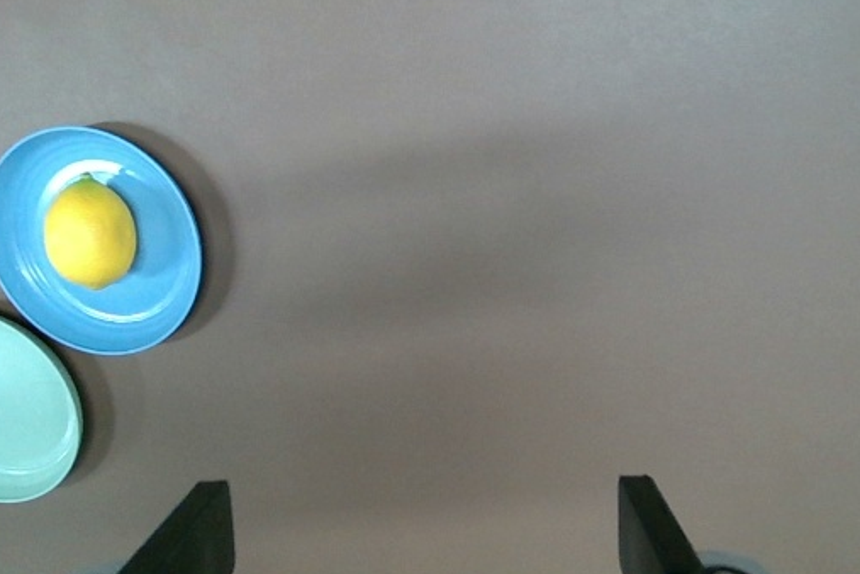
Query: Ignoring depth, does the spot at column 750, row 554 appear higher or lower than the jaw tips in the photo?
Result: lower
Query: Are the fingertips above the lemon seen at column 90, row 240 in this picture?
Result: no
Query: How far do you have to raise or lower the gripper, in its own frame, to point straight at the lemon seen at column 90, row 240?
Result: up: 2.5 centimetres
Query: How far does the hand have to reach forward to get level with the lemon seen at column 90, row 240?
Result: 35.0 centimetres
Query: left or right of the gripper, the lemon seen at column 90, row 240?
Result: left
